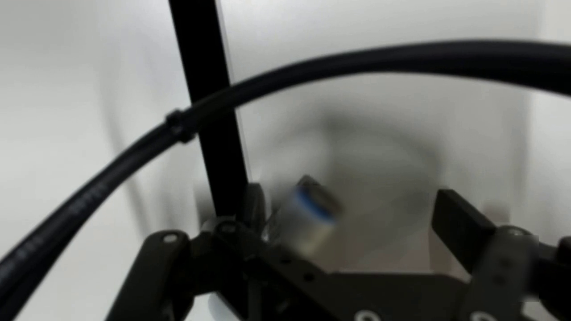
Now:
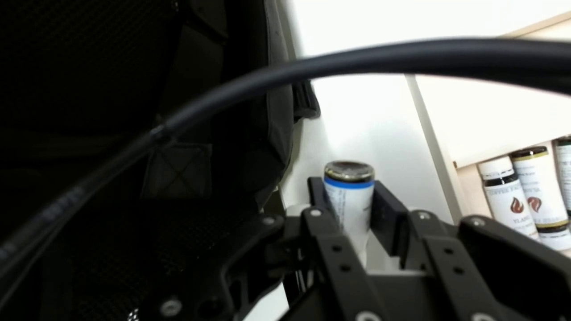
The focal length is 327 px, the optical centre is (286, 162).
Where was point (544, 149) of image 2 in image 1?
out of view
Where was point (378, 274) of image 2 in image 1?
on the gripper
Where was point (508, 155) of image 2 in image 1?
out of view
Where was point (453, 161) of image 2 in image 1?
out of view
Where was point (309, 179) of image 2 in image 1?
moved
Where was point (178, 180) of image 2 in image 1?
out of view
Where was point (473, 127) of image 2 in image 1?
out of view
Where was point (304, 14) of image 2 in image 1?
out of view
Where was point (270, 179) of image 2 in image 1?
out of view
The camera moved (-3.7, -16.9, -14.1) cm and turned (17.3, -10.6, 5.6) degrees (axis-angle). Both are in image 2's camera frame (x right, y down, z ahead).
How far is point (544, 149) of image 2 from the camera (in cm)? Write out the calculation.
In image 1: out of view, so can't triangulate
Estimated depth ≈ 25.3 cm
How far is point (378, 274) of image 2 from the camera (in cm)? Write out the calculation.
In image 1: it moves with the camera, so can't triangulate
Estimated depth ≈ 9.6 cm
